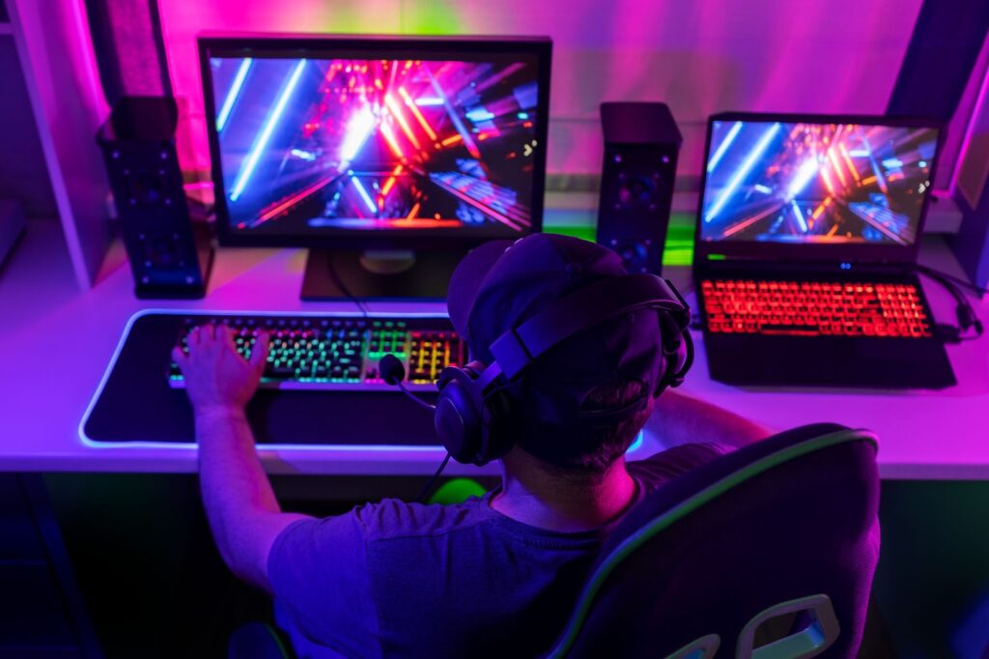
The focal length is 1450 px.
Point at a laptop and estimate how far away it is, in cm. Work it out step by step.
Location: (816, 251)
Opposite edges: (798, 115), (835, 386)
Span in the image = √((835 − 798)² + (386 − 115)²) = 274 px
True span ≈ 38.7 cm
Distance = focal length × true span / span in the image = 1450 × 38.7 / 274 = 204.8 cm
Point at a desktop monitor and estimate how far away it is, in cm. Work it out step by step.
Location: (377, 152)
Opposite edges: (211, 149), (543, 155)
Span in the image = √((543 − 211)² + (155 − 149)²) = 332 px
True span ≈ 45.9 cm
Distance = focal length × true span / span in the image = 1450 × 45.9 / 332 = 200.5 cm
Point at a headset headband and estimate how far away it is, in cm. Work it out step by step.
Location: (583, 316)
Opposite edges: (493, 352), (672, 286)
Span in the image = √((672 − 493)² + (352 − 286)²) = 191 px
True span ≈ 18.4 cm
Distance = focal length × true span / span in the image = 1450 × 18.4 / 191 = 139.7 cm
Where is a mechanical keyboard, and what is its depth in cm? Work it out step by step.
Location: (337, 349)
Opposite edges: (177, 343), (465, 353)
Span in the image = √((465 − 177)² + (353 − 343)²) = 288 px
True span ≈ 38.8 cm
Distance = focal length × true span / span in the image = 1450 × 38.8 / 288 = 195.3 cm
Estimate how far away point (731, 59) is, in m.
2.152
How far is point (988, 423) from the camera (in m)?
1.888
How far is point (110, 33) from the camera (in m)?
2.072
